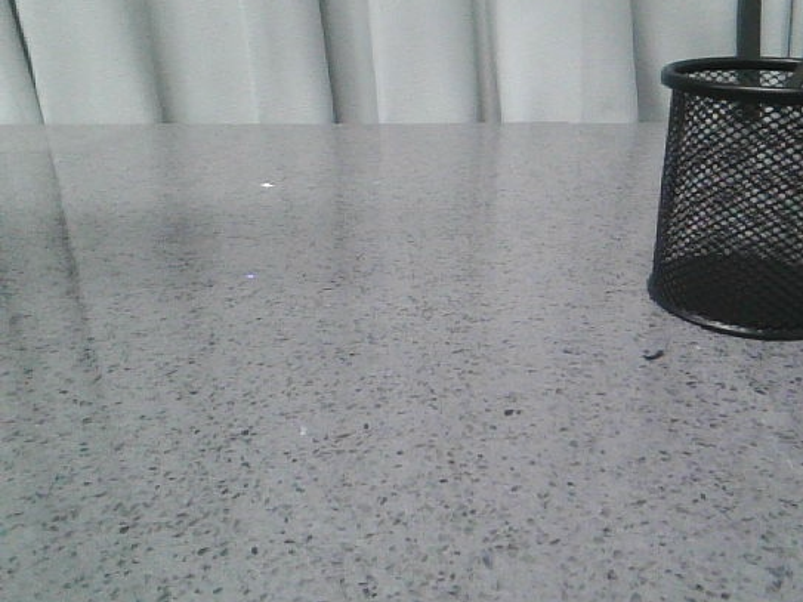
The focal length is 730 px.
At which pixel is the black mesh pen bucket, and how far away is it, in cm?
(768, 163), 26.1 cm
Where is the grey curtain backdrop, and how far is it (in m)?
(92, 31), 0.637 m
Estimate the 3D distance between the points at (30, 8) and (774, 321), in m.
0.661
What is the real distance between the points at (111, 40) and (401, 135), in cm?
26.5
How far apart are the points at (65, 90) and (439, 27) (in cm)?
34.2
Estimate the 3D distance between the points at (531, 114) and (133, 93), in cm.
36.2
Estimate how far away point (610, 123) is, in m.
0.669
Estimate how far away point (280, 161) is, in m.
0.683
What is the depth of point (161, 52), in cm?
69.2
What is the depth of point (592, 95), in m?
0.657
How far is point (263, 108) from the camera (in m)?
0.667
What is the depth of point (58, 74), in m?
0.650
